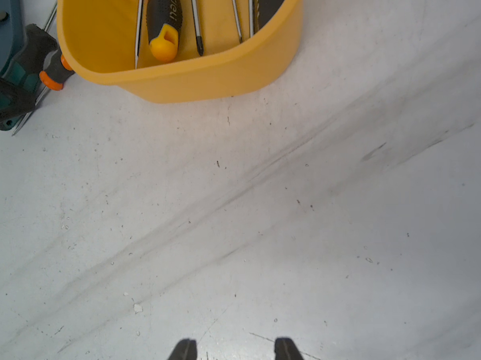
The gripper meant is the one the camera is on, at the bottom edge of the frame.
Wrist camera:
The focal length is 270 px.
### So how far away from us is the yellow-capped screwdriver at (x=163, y=11) in this picture?
about 20 cm

### How far do the arm's fingertips sit from the storage box at (x=194, y=81)?
about 14 cm

### Quick one: is the yellow-capped screwdriver at (x=163, y=11) leftward of the tool tip?
yep

### Looking through the gripper camera, what's the vertical distance between the gripper's aim line and the yellow-capped screwdriver at (x=163, y=11)?
up 12 cm

